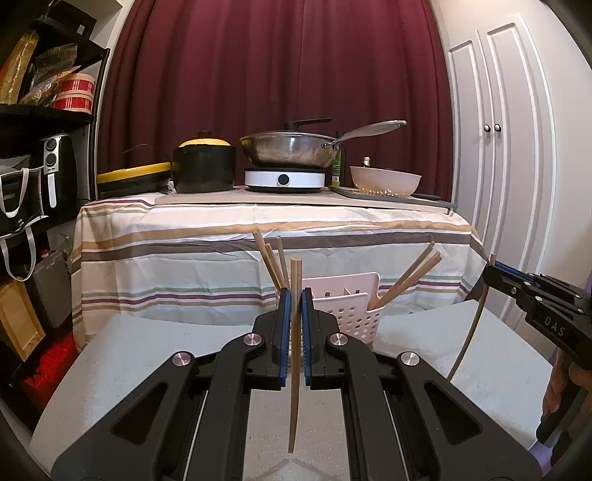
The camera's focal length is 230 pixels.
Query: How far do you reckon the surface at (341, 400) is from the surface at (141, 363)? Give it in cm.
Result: 35.1 cm.
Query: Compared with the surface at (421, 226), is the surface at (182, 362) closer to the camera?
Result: Yes.
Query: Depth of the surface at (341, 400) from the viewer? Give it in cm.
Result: 27.8 cm.
